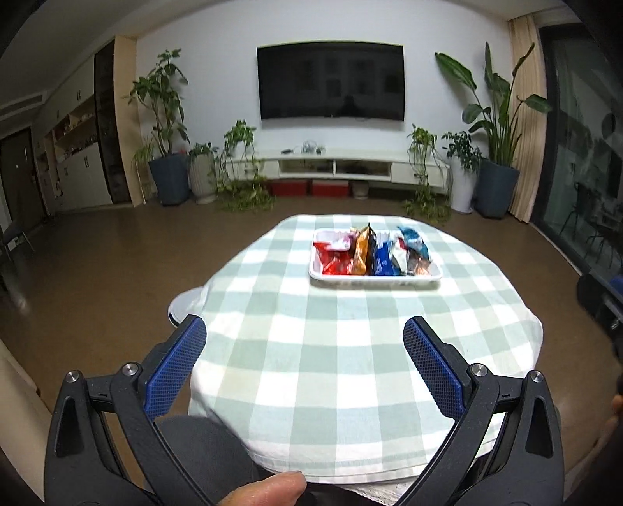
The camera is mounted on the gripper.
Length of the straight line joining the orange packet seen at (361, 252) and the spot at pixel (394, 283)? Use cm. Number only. 8.6
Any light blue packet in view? Yes.
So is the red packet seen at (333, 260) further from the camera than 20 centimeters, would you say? Yes.
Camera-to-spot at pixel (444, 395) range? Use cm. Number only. 6.6
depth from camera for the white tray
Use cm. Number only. 41.2
